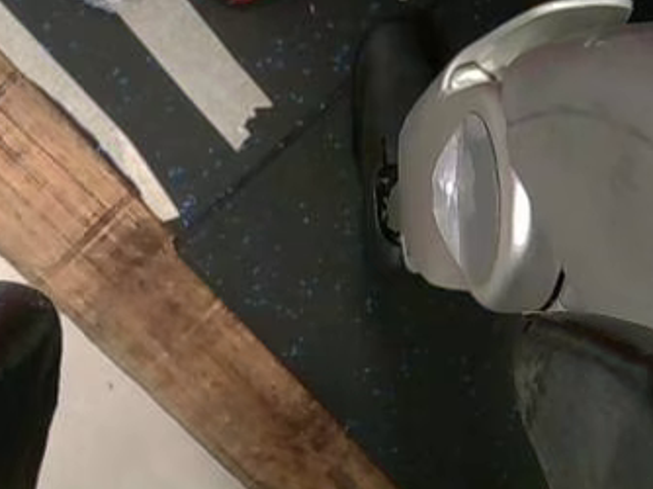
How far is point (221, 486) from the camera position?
0.784m

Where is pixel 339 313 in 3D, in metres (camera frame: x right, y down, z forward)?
(0.010, 0.056, 0.641)

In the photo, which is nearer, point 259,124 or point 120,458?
point 259,124

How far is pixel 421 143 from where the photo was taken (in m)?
0.351

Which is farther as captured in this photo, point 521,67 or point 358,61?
point 358,61

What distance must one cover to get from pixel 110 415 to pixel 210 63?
0.373 m

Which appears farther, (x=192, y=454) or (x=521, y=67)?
(x=192, y=454)

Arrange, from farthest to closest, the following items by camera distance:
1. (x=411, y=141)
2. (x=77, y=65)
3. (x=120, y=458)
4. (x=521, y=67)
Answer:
(x=120, y=458)
(x=77, y=65)
(x=411, y=141)
(x=521, y=67)

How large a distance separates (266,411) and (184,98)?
28.0 cm

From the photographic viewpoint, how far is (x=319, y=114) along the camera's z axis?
24.28 inches

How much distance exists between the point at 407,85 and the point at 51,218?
0.311 m

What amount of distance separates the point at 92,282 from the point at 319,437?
241 mm

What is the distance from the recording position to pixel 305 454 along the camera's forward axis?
0.697 m

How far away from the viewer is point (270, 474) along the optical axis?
696mm

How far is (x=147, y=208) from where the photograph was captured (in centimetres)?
65.9

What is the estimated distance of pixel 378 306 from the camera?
0.643 m

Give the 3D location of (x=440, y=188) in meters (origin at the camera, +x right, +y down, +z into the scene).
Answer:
(0.045, -0.022, 0.320)

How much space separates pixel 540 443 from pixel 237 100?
0.535m

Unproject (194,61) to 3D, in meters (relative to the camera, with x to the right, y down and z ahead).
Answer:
(-0.101, -0.141, 0.601)

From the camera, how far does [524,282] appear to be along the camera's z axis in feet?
0.852

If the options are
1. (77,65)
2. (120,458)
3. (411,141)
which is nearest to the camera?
(411,141)

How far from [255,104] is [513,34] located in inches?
13.31

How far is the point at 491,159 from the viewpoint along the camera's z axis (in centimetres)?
27.3
